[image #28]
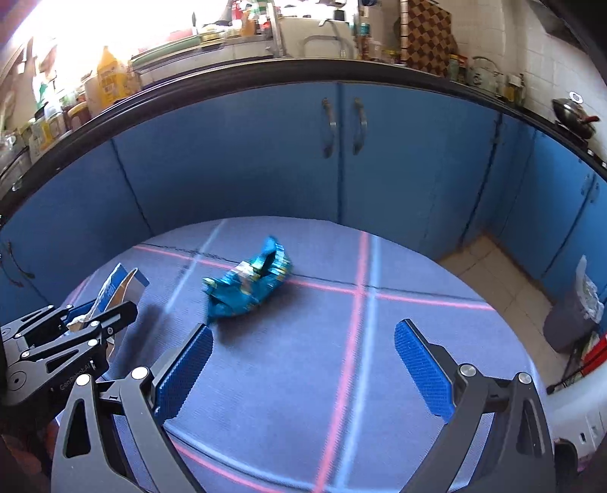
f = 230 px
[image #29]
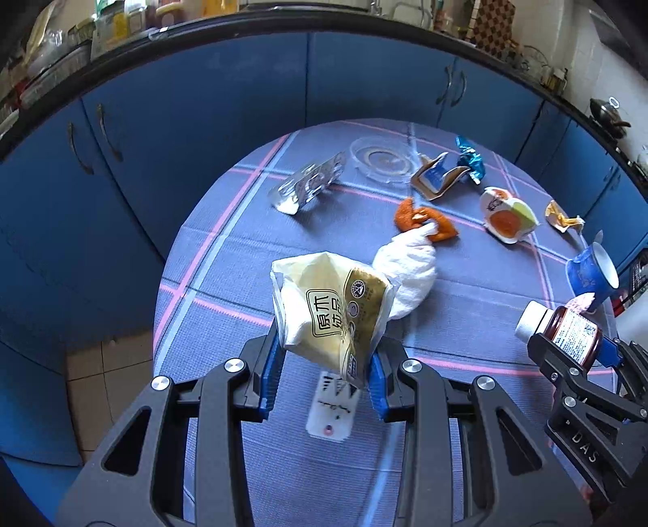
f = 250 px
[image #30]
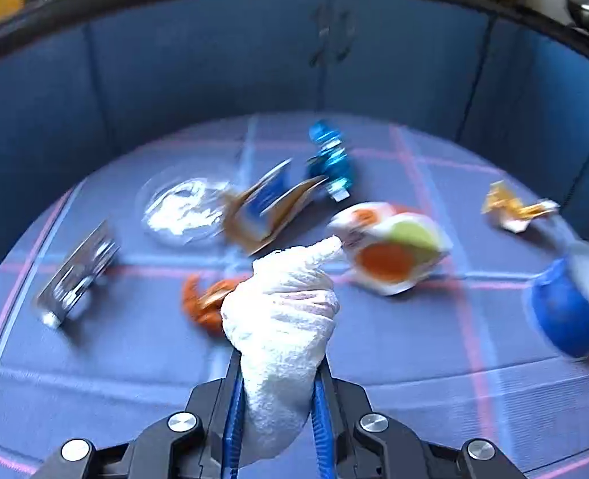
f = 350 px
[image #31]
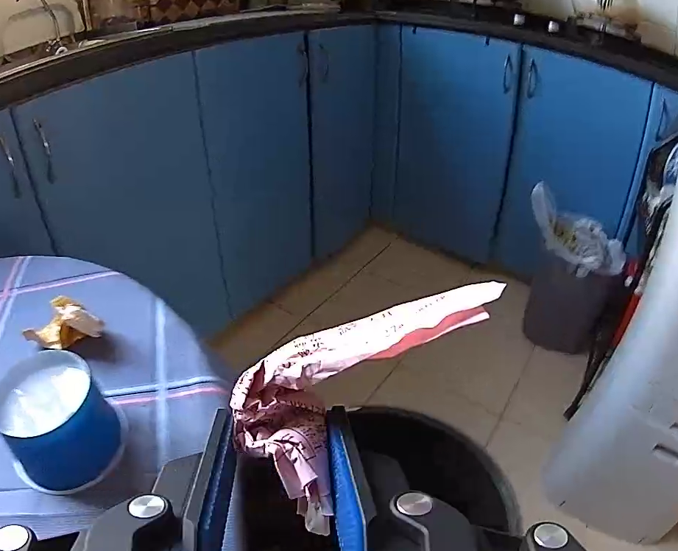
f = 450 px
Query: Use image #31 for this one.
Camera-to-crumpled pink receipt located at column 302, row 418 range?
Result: It's about 4 inches away.
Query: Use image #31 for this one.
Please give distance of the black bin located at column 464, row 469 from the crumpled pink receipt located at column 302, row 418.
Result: Somewhere around 11 inches.
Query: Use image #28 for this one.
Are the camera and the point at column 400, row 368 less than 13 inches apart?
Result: yes
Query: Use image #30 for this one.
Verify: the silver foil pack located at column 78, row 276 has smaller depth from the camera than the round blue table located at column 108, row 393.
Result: no
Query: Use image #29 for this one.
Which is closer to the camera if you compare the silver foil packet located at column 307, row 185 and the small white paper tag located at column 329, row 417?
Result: The small white paper tag, I think.
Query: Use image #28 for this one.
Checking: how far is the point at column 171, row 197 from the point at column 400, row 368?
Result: Straight line: 15 inches.
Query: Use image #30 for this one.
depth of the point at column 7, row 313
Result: It's roughly 8 inches from the lens.
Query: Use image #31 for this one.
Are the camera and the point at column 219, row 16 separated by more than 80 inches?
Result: no
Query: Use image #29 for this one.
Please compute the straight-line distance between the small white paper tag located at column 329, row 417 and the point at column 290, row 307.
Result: Roughly 3 inches.
